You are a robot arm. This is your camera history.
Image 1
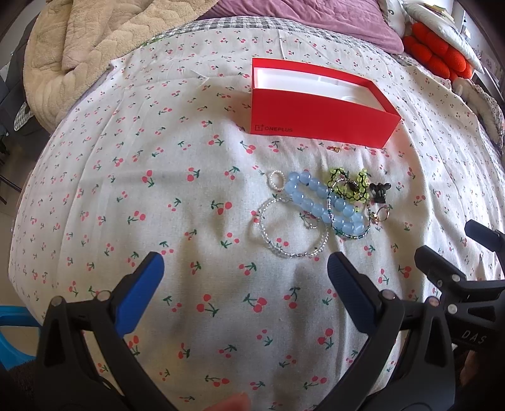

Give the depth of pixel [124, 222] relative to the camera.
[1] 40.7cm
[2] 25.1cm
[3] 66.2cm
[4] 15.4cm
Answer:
4
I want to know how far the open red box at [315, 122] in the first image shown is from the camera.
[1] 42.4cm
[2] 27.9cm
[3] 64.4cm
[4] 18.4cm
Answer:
4
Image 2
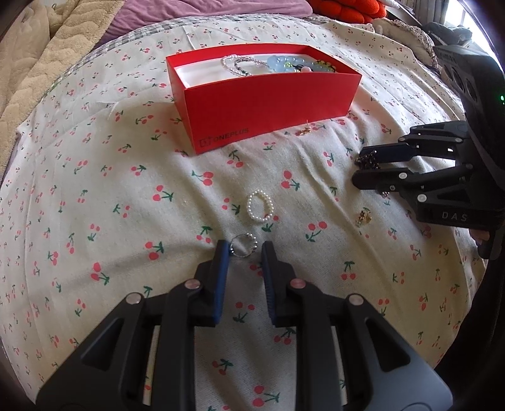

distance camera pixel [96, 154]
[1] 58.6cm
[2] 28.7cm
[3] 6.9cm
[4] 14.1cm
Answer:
4
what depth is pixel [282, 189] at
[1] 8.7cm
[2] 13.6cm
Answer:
2
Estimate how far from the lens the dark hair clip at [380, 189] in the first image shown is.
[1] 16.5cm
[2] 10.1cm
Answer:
1
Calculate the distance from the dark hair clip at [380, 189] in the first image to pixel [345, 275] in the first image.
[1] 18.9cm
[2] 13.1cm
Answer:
2
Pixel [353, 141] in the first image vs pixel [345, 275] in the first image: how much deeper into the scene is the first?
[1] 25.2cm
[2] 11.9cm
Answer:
2
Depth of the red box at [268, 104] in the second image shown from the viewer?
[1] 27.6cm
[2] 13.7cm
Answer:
2
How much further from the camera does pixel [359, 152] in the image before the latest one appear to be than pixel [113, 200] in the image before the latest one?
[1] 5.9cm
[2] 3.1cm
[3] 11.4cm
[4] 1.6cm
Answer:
2
